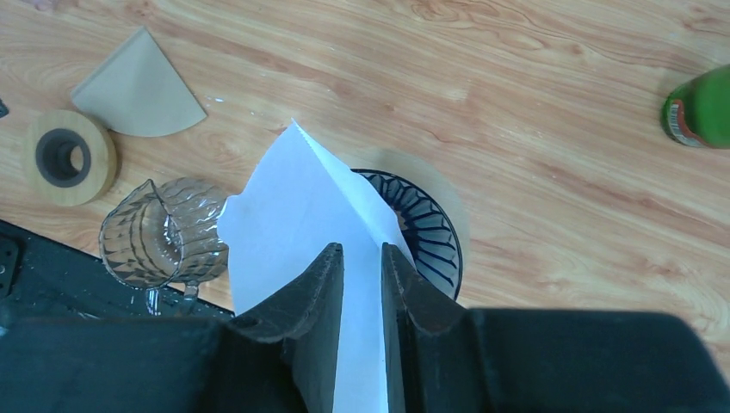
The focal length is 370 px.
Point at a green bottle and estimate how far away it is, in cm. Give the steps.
Pixel: (695, 111)
Edge pixels: (695, 78), (695, 146)
Apparent size = 146 - 78 = 68 px
Physical size: about 5.7 cm
Depth = focal length * physical size / apparent size = 370 * 5.7 / 68 = 31.0 cm
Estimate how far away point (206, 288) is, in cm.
40.2
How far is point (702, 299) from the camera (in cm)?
35.6
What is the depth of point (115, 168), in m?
0.387
